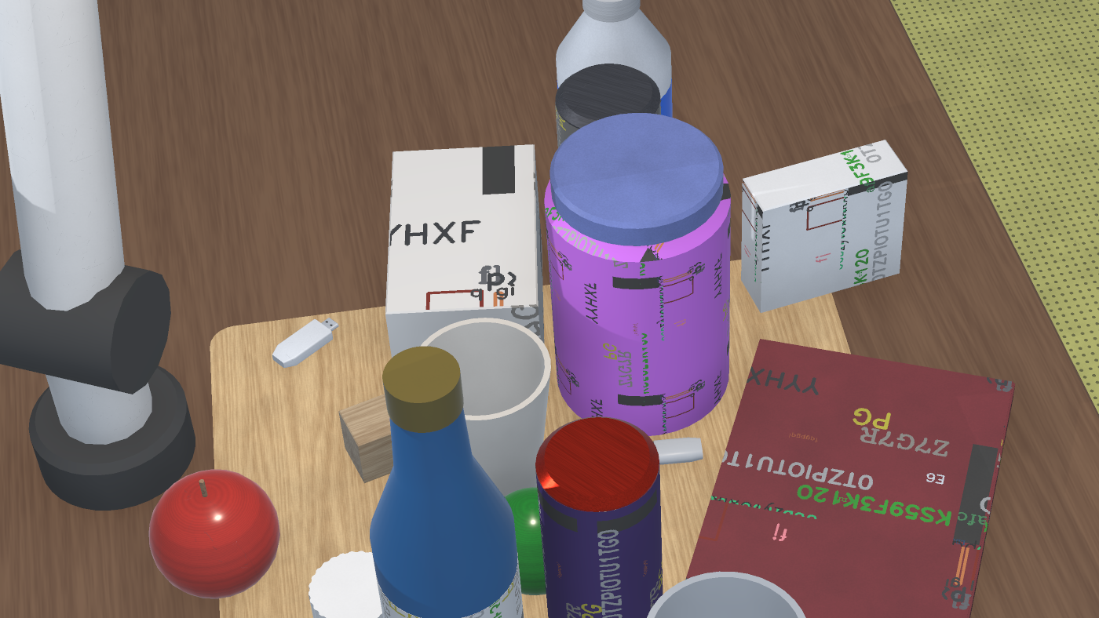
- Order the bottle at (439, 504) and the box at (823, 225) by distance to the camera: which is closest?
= bottle
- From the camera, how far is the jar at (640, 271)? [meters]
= 1.046
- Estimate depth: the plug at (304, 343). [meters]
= 1.186
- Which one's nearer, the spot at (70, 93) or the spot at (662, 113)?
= spot at (70, 93)
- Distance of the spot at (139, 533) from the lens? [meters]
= 1.109
